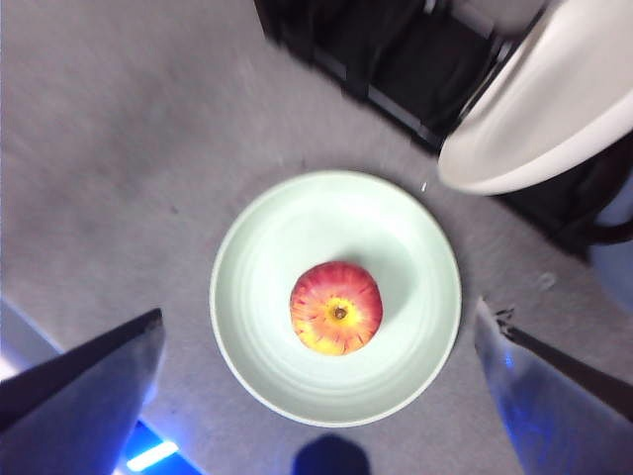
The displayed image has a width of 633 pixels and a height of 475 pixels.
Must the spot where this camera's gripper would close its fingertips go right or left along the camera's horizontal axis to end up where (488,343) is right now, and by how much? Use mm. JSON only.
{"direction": "right", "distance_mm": 45}

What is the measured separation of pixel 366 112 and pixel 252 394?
25.7cm

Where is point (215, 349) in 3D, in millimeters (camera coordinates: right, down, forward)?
(-92, 96, 377)

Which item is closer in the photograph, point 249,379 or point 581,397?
point 581,397

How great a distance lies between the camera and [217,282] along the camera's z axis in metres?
0.360

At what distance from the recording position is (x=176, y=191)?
0.395 meters

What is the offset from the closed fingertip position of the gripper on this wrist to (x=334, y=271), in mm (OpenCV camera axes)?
(7, -1, 181)

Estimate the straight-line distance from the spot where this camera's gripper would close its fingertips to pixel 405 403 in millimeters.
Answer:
240

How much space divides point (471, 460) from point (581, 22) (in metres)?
0.327

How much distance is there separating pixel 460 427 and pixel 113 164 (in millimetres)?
371

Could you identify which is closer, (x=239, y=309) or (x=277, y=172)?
(x=239, y=309)

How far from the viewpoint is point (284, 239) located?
0.384 metres

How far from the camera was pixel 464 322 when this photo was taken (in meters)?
0.374

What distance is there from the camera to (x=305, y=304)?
0.311 m

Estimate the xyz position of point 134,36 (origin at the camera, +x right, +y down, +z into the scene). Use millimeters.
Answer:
(-176, -185, 415)

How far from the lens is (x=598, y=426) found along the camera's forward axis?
8.4 cm

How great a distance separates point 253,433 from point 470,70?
35.7 cm

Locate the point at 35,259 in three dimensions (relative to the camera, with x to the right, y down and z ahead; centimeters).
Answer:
(-25.2, 2.1, 39.0)

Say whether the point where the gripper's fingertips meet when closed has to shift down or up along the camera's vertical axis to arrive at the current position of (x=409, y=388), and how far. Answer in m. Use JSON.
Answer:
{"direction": "down", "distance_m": 0.093}

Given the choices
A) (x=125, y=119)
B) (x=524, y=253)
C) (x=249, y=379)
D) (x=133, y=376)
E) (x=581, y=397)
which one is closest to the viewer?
(x=581, y=397)

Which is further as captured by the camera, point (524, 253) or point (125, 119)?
point (125, 119)

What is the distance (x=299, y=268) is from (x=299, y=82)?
0.168 m

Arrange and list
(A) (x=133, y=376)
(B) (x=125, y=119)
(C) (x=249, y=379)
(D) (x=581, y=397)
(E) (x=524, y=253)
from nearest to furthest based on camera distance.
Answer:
(D) (x=581, y=397)
(A) (x=133, y=376)
(C) (x=249, y=379)
(E) (x=524, y=253)
(B) (x=125, y=119)

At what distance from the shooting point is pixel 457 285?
1.160 ft

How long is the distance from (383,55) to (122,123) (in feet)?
0.783

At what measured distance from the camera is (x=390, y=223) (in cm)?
37.7

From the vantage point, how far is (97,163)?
40.0cm
